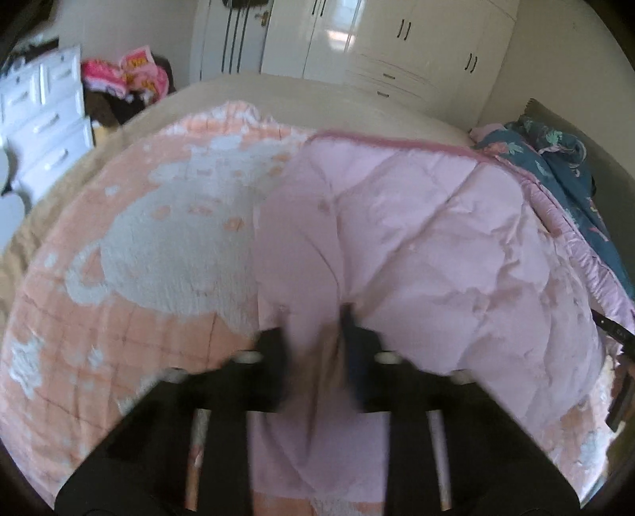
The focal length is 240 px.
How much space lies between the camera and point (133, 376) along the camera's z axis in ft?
0.427

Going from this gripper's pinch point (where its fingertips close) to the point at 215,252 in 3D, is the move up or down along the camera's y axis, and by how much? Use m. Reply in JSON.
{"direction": "up", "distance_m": 0.036}

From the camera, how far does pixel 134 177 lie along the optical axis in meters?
0.268

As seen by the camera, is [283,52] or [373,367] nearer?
[373,367]

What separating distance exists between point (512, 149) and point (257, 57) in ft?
8.445

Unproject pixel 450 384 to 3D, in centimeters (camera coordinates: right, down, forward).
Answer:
(4.6, 4.5, 6.6)

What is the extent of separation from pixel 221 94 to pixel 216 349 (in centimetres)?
81.1

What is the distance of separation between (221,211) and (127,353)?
18.7cm

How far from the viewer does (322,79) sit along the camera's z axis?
6.113ft

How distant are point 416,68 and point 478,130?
3.757ft

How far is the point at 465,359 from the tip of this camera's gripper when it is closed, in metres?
0.130

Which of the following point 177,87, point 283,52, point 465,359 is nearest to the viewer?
point 465,359

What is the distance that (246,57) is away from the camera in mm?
1977

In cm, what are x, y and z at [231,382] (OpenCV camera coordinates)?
(-2.8, 4.2, 6.8)

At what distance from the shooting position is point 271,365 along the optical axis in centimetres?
8.3

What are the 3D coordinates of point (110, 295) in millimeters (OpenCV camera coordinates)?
(-190, 38, 163)

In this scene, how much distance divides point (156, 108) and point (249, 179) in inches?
20.09

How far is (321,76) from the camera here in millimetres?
1840

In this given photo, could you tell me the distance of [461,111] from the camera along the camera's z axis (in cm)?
196.4

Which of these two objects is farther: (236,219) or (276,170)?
(276,170)

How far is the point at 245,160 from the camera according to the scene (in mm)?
355

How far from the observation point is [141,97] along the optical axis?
3.154 feet

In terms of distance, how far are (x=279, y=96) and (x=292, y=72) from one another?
1.573 metres

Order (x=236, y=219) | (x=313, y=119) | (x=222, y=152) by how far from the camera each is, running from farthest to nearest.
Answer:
(x=313, y=119), (x=222, y=152), (x=236, y=219)

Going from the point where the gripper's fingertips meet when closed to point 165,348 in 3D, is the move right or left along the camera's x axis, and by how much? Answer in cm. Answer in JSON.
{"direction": "left", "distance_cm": 12.0}

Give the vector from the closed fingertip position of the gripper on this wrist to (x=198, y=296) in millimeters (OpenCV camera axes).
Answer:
(-104, 3, 65)
